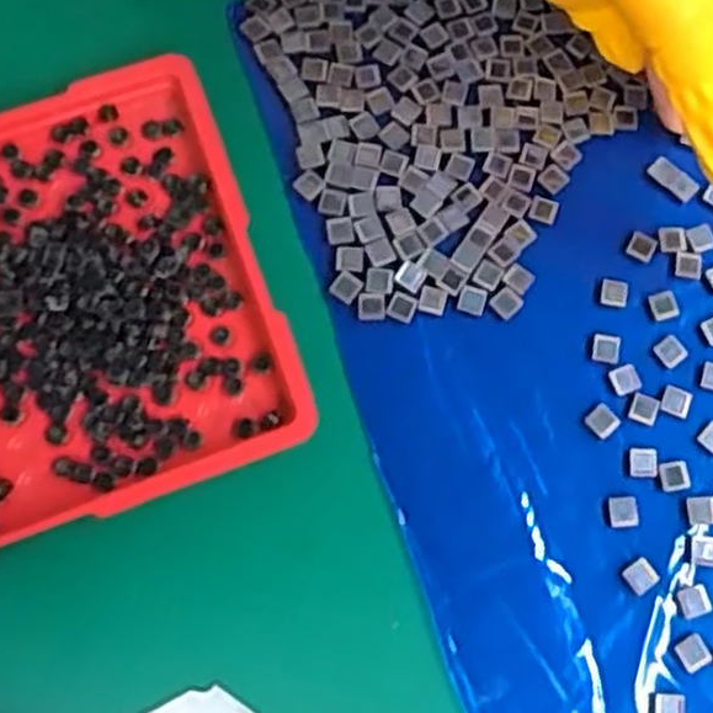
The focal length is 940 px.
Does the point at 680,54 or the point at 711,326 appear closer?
the point at 680,54

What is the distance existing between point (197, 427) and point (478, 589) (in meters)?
0.071

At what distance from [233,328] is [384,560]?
63 mm

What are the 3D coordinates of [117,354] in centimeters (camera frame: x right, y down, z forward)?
(-5.3, -0.1, 21.9)

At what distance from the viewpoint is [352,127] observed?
23.0 centimetres

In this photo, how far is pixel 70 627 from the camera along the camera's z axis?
0.211m

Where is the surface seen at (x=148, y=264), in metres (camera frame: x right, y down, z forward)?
(-0.047, -0.022, 0.222)

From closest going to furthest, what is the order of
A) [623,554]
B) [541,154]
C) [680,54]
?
[680,54], [623,554], [541,154]

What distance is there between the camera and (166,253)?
224 mm

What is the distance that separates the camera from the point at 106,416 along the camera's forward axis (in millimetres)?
218

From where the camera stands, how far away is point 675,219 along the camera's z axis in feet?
0.722

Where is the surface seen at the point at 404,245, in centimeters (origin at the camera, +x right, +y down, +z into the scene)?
(1.2, -2.7, 22.2)

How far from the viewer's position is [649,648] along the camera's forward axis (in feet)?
0.657

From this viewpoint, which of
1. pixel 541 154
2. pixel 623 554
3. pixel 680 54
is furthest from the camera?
pixel 541 154

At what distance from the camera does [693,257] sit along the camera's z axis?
217 millimetres

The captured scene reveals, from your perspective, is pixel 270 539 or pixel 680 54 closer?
pixel 680 54

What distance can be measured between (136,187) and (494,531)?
116 millimetres

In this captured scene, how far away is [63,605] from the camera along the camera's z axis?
0.212 m

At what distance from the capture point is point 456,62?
23.3 centimetres

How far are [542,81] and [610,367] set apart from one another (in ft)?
0.246

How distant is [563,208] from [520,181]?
0.013m

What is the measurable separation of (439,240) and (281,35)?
68 mm

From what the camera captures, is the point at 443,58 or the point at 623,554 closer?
the point at 623,554
